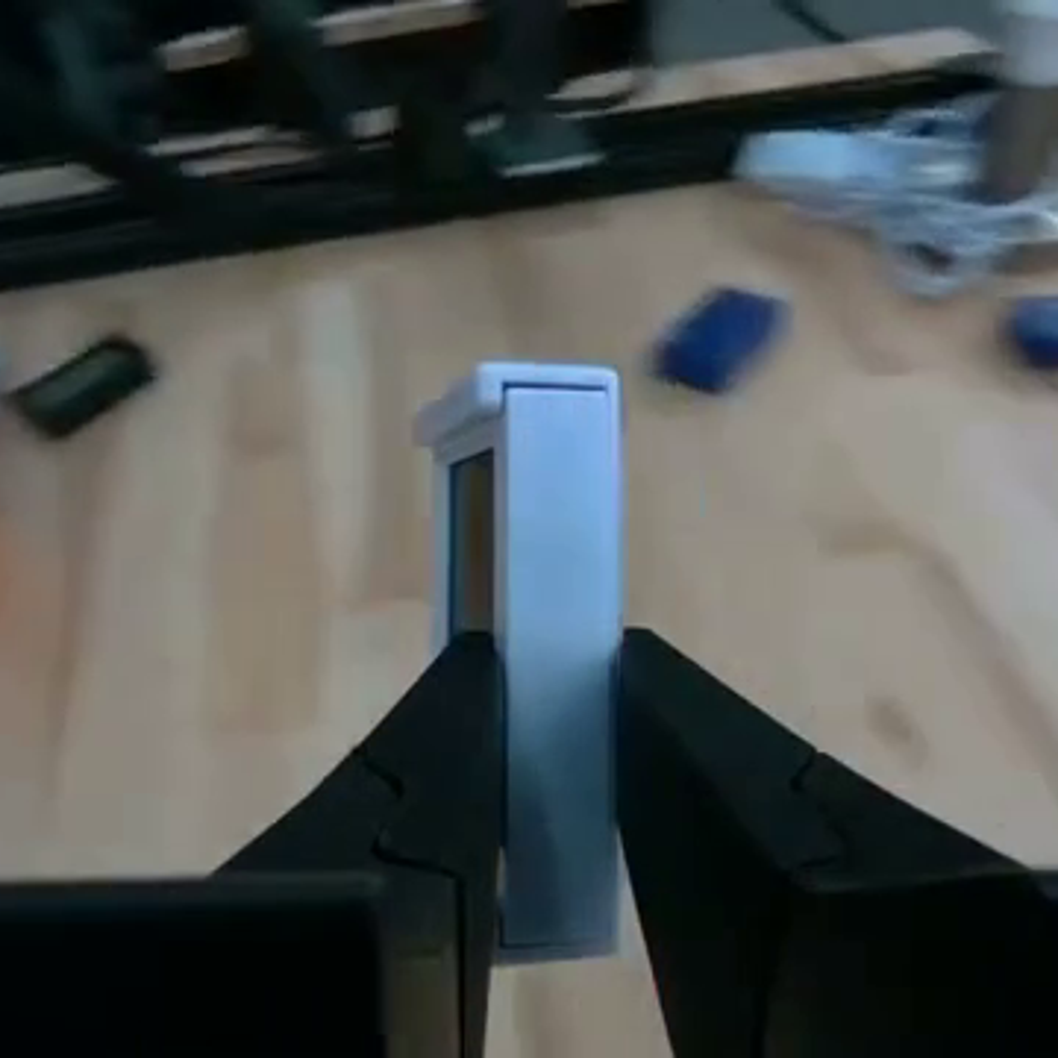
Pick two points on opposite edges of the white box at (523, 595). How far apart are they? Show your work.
Real size ≈ 6.3 cm
Edges: (520, 362), (530, 958)
Size in pixels = √((530 − 520)² + (958 − 362)²) = 596 px
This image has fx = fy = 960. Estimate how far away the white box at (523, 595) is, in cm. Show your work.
Distance from the camera = focal length × real size / size in pixels = 960 × 6.3 / 596 = 10.1 cm
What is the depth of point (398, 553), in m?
0.363
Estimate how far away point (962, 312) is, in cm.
44.5
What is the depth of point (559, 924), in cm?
10.0
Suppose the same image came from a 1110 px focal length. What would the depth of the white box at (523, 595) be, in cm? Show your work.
Distance from the camera = focal length × real size / size in pixels = 1110 × 6.3 / 596 = 11.7 cm
